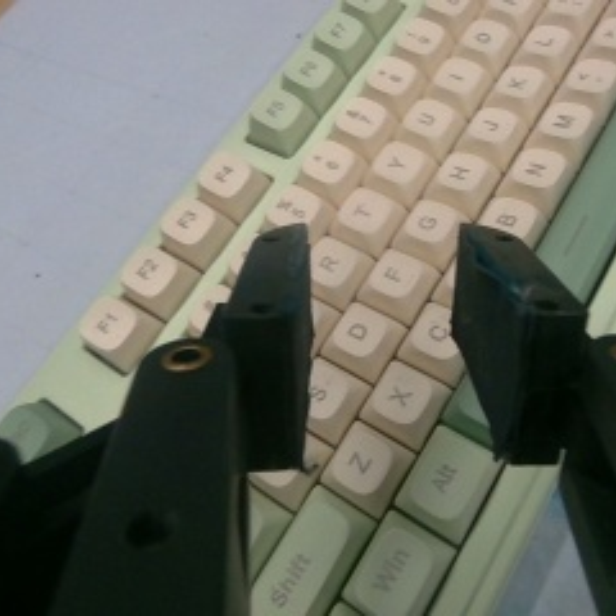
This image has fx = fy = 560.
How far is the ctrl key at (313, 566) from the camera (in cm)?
12.4
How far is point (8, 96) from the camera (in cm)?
29.0
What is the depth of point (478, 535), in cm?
12.7
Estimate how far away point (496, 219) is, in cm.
15.3
